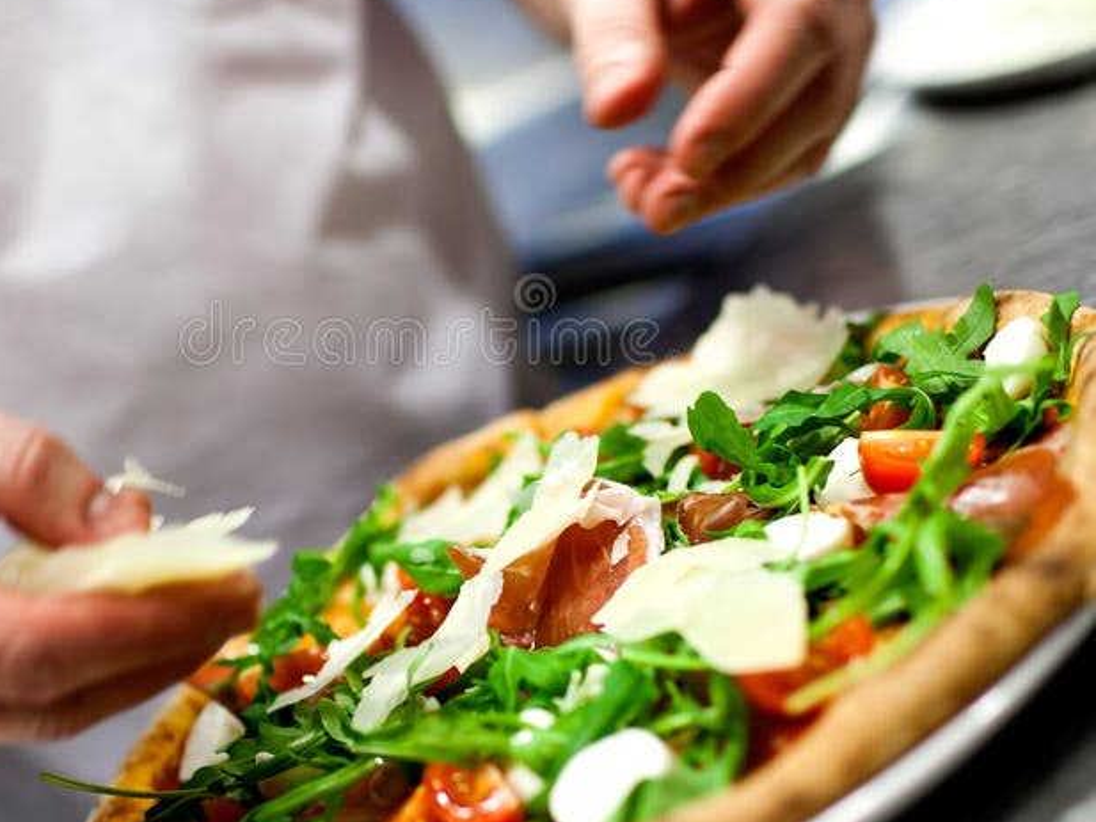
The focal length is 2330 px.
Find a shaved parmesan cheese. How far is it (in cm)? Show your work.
Pixel: (484, 586)
Edges: (363, 732), (597, 444)
Span in the image = sqrt((597 - 363)^2 + (732 - 444)^2) = 371 px
Real span: about 8.5 cm
Distance = focal length * real span / span in the image = 2330 * 8.5 / 371 = 53.4 cm
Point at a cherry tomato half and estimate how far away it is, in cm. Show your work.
Pixel: (812, 664)
Edges: (750, 700), (873, 627)
Span in the image = sqrt((873 - 750)^2 + (700 - 627)^2) = 143 px
Real span: about 2.8 cm
Distance = focal length * real span / span in the image = 2330 * 2.8 / 143 = 45.6 cm
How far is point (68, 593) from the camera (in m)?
0.480
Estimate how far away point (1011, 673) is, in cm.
43.1
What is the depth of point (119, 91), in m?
0.773
